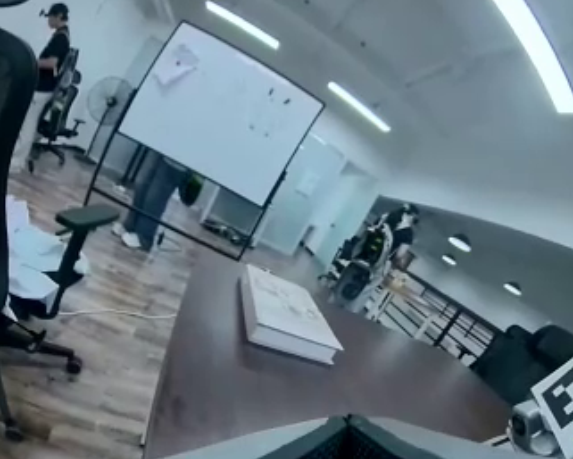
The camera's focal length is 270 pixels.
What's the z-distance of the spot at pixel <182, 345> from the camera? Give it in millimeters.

Approx. 317 mm.

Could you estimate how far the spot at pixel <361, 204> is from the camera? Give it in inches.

Approx. 207.5 in.

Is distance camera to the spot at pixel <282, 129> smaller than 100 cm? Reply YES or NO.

NO.

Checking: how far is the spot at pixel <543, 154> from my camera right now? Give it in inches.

Approx. 97.1 in.

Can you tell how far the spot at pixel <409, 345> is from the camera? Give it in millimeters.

Approx. 812 mm.

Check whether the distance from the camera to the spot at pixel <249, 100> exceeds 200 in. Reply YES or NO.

NO.

